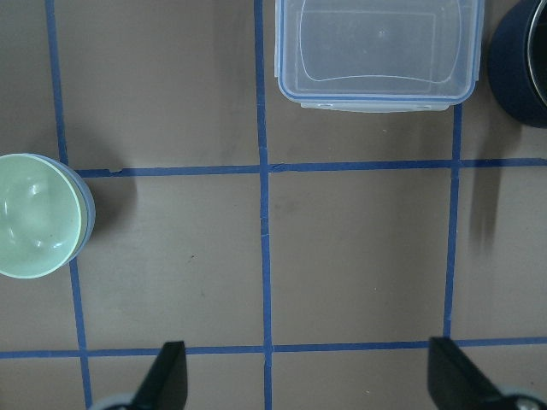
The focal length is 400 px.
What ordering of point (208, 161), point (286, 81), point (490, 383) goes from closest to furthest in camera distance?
point (490, 383), point (286, 81), point (208, 161)

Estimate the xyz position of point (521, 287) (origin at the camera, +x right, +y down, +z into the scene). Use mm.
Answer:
(322, 108, 517)

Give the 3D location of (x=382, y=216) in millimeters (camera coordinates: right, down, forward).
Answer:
(135, 15, 502)

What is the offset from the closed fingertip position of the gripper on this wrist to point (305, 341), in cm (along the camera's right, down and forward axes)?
(2.8, 12.3, 36.8)

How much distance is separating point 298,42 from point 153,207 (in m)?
0.262

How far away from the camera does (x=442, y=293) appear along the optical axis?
517 mm

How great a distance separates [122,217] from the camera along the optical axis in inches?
19.72

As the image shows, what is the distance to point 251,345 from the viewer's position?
0.529 m

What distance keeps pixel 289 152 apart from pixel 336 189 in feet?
0.244

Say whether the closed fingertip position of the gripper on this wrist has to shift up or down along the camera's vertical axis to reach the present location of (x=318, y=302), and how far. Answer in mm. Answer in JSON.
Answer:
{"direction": "down", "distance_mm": 70}

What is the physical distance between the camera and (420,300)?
1.702 ft

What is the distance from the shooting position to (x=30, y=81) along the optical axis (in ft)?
1.552

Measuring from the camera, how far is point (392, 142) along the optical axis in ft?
1.599

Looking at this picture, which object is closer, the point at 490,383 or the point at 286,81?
the point at 490,383

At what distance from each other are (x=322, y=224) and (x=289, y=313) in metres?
0.127

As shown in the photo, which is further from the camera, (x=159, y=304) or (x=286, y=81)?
(x=159, y=304)

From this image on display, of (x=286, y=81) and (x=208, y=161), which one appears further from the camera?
(x=208, y=161)

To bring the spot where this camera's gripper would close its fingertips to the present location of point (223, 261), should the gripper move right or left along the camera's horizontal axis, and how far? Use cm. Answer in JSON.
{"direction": "left", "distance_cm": 7.8}

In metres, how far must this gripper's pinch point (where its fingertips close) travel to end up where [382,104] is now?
0.317

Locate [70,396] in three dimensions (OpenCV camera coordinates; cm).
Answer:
(-27.9, 26.2, 54.0)

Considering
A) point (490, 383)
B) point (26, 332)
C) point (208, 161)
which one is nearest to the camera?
point (490, 383)

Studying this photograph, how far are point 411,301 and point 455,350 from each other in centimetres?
41.3

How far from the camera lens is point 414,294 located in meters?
0.517

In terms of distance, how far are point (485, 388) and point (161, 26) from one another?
0.479 m

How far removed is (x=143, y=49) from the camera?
467mm

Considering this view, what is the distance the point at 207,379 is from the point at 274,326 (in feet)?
0.390

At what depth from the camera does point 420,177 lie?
0.494 meters
